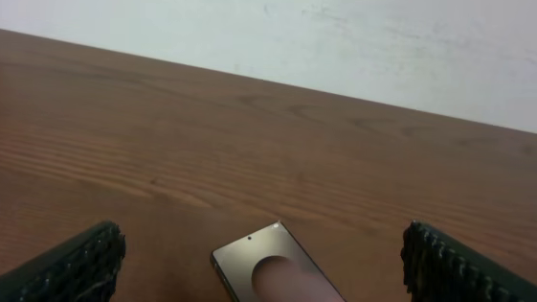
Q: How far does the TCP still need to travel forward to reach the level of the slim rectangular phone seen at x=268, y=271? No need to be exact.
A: 11cm
